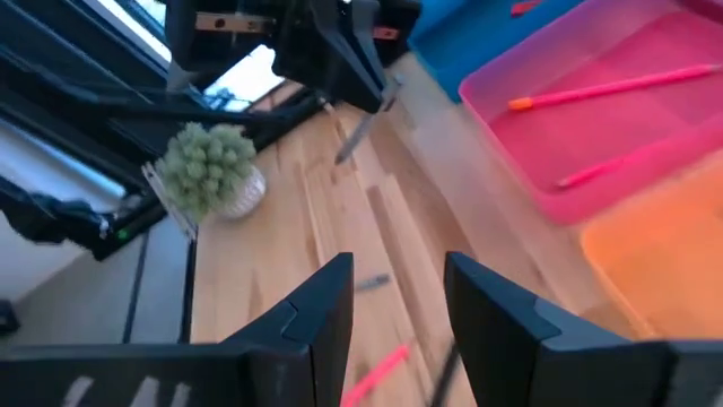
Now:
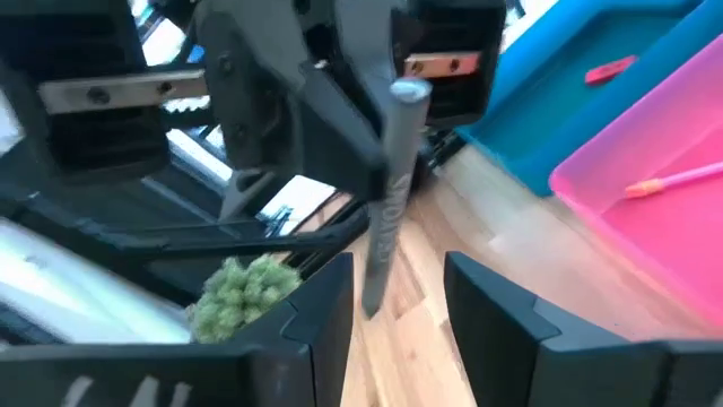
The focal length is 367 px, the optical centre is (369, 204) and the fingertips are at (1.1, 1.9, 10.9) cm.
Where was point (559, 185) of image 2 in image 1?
[465, 95]
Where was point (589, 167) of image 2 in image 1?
[487, 82]
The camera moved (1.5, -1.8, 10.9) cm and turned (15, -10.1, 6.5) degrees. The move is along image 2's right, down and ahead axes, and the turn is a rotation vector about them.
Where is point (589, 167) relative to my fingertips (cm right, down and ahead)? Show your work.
Match in image 1: (487, 82)
Lens distortion: small
Without the rotation = (487, 82) rotated by (-15, 10.1, -6.5) degrees = (545, 161)
Disparity in x = 545 - 589 = -44 px
Pixels from centre = 545 - 369 = 176 px
Depth = (focal length × move right - pixels from centre × move ahead) / disparity = (367 × 1.5 - 176 × 10.9) / (-44) = (550.5 - 1918.4) / (-44) = -1367.9 / (-44) = 31.1 cm
Right of the camera ≈ 18.8 cm
Down from the camera ≈ -3.1 cm
Offset = (right, down, depth) - fingertips = (18.8, -3.1, 31.1) - (1.1, 1.9, 10.9) = (17.7, -5.0, 20.2) cm
If I closed now, would that point be between the fingertips? no
